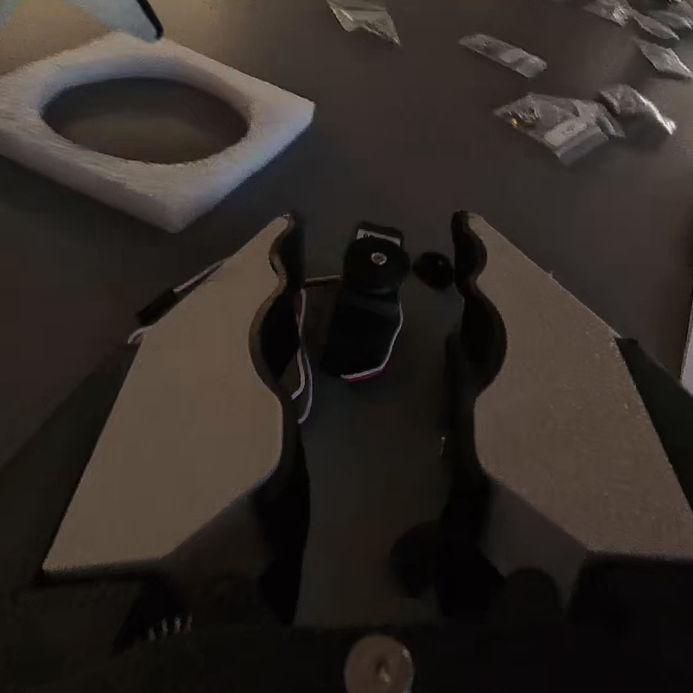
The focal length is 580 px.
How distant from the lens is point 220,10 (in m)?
0.372

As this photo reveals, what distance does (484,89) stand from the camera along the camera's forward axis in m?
0.369

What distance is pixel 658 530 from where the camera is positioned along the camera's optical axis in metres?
0.067

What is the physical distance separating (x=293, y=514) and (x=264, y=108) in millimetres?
247

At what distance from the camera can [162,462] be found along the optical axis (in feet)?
0.256

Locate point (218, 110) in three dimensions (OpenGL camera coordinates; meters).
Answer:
(-0.066, 0.127, -0.298)

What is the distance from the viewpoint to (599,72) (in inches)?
16.81

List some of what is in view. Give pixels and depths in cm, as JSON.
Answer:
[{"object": "black servo", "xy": [367, 315], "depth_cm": 18.0}]

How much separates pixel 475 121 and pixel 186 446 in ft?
1.041

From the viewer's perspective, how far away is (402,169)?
0.964ft

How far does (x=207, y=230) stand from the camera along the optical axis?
0.241 metres

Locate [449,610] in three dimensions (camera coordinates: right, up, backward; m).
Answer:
(0.029, -0.069, -0.168)

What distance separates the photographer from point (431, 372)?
0.709 ft
